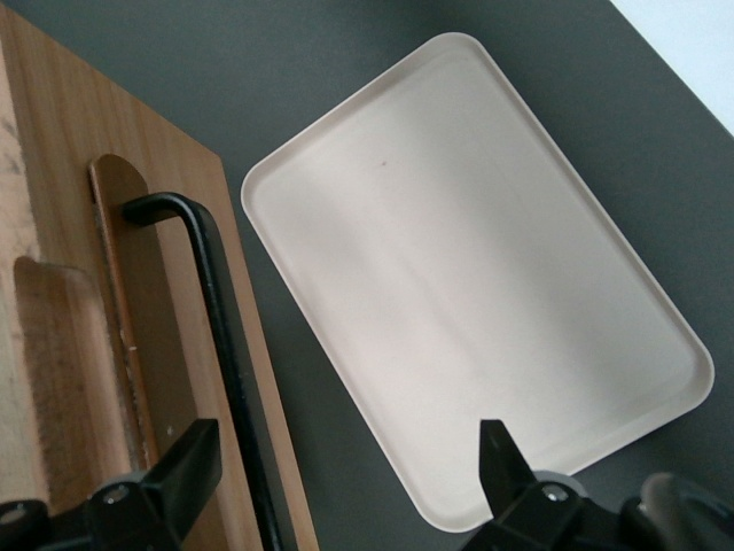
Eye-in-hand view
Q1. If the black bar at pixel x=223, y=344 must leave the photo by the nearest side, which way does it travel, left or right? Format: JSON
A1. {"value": "left"}

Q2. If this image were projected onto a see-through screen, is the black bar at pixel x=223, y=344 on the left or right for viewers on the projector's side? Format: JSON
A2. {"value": "left"}

